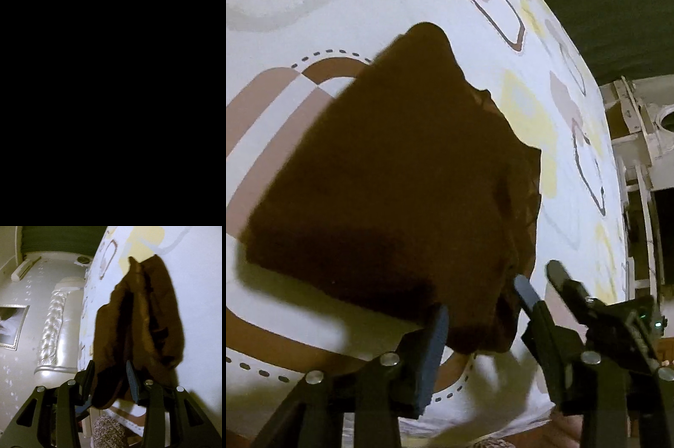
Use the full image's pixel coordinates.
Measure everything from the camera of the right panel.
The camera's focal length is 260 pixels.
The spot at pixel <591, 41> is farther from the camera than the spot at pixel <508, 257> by 167 cm.
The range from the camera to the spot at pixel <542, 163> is 39 cm.
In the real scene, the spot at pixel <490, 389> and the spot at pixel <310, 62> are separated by 32 cm, point to point.
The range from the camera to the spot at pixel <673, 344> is 88 cm.
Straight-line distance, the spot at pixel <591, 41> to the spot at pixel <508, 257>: 287 cm.
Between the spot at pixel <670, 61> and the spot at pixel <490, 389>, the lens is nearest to the spot at pixel <490, 389>.
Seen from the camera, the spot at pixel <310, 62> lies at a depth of 15 cm.
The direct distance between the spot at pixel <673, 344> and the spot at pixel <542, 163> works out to 134 cm.
